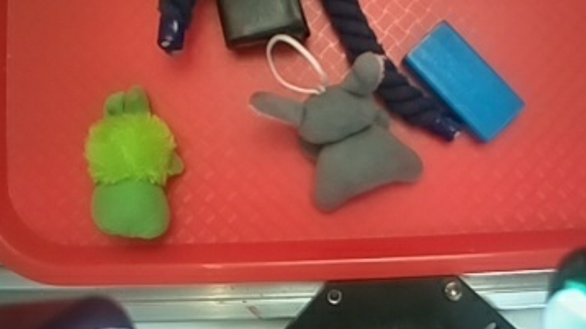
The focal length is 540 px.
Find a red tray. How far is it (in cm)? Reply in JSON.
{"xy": [578, 215], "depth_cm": 28.5}
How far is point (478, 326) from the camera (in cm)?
25.6
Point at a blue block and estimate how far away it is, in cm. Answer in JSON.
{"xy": [465, 81], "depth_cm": 27.2}
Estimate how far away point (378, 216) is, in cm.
28.2
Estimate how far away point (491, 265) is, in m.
0.270
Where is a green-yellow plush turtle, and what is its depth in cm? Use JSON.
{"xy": [130, 164], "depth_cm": 24.8}
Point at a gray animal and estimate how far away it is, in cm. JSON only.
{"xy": [344, 138], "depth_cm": 25.1}
